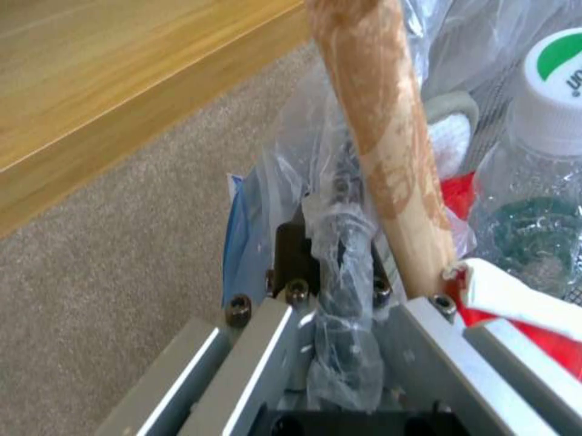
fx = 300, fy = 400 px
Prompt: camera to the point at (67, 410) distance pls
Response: It's about 13 in away.

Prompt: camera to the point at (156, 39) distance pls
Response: It's about 16 in away.

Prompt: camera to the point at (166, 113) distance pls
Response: It's about 18 in away.

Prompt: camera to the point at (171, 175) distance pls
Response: It's about 18 in away.

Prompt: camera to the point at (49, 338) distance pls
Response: It's about 14 in away.

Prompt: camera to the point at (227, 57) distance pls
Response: It's about 18 in away.

